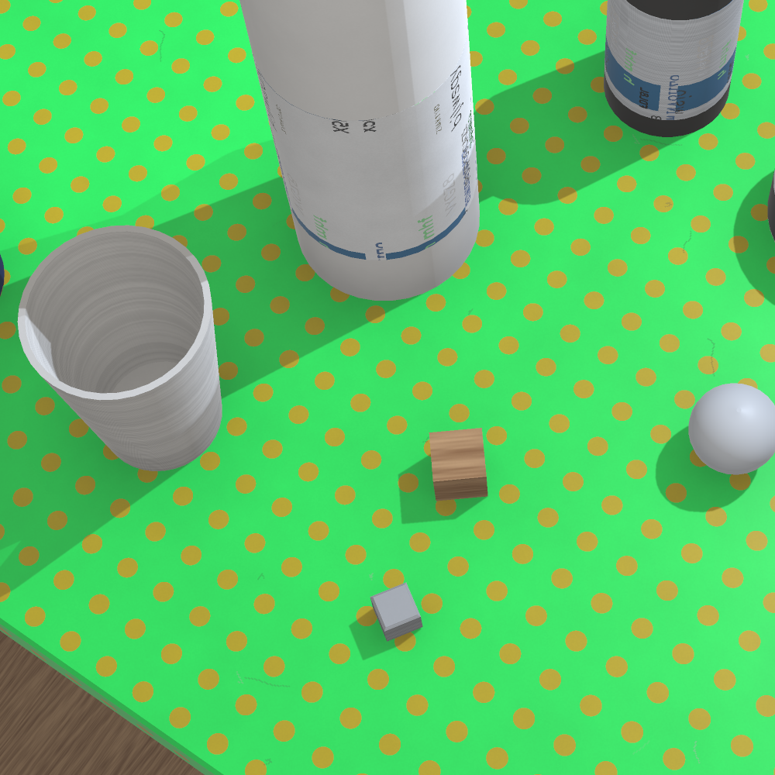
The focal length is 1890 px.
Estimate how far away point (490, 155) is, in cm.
91.6
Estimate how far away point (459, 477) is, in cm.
82.2
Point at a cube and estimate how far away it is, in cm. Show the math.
Pixel: (458, 464)
Edges: (455, 430), (461, 498)
Size in the image = √((461 − 455)² + (498 − 430)²) = 68 px
Actual size ≈ 3.2 cm
Depth = focal length × actual size ÷ size in the image = 1890 × 3.2 ÷ 68 = 88.9 cm
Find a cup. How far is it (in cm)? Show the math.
Pixel: (128, 339)
Edges: (69, 406), (206, 277)
Size in the image = √((206 − 69)² + (406 − 277)²) = 188 px
Actual size ≈ 7.7 cm
Depth = focal length × actual size ÷ size in the image = 1890 × 7.7 ÷ 188 = 77.4 cm
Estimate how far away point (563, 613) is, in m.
0.82
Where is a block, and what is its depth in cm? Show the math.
Pixel: (396, 611)
Edges: (387, 590), (405, 633)
Size in the image = √((405 − 387)² + (633 − 590)²) = 47 px
Actual size ≈ 2.0 cm
Depth = focal length × actual size ÷ size in the image = 1890 × 2.0 ÷ 47 = 80.4 cm
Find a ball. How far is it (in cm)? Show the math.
Pixel: (733, 428)
Edges: (731, 383), (731, 473)
Size in the image = 473 − 383 = 90 px
Actual size ≈ 3.9 cm
Depth = focal length × actual size ÷ size in the image = 1890 × 3.9 ÷ 90 = 81.9 cm
